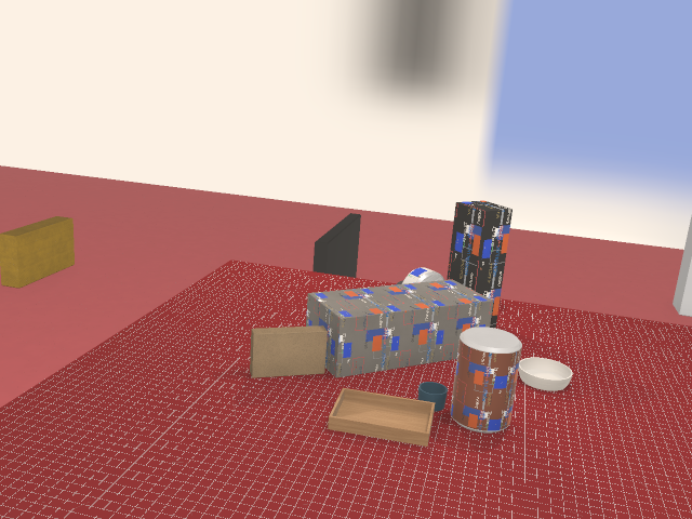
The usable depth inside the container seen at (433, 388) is 2 centimeters.
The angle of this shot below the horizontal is 16 degrees.
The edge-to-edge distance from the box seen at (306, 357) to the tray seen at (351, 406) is 8 centimeters.
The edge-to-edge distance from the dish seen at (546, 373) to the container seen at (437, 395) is 14 centimeters.
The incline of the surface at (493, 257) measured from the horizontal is 90 degrees.
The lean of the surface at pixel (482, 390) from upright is 0 degrees.
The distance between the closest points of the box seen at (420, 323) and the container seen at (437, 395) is 9 centimeters.
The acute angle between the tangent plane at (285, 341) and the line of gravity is 0 degrees.
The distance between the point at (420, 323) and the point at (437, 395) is 14 centimeters.
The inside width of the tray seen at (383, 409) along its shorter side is 7 centimeters.
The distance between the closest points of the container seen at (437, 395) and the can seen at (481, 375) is 1 centimeter.
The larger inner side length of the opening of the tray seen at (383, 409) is 11 centimeters.
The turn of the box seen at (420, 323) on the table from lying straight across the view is 27 degrees.
